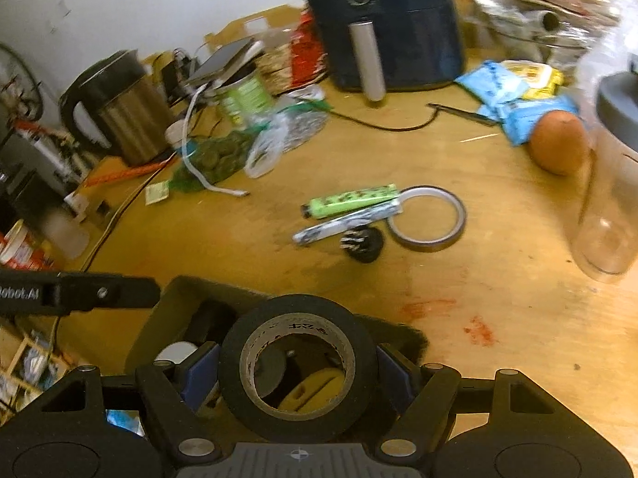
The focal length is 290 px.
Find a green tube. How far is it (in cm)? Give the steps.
Position in the image: (351, 200)
Edge pixels: (301, 211), (399, 192)
Span in pixels = √((399 − 301)² + (211 − 192)²) = 100 px
Actual span ≈ 10.3 cm
Depth = focal length × actual span ÷ span in pixels = 290 × 10.3 ÷ 100 = 29.9 cm
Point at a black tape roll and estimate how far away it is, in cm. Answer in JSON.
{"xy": [287, 314], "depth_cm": 12.7}
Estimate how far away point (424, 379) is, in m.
0.09
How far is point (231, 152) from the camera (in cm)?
37.8
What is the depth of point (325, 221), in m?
0.29
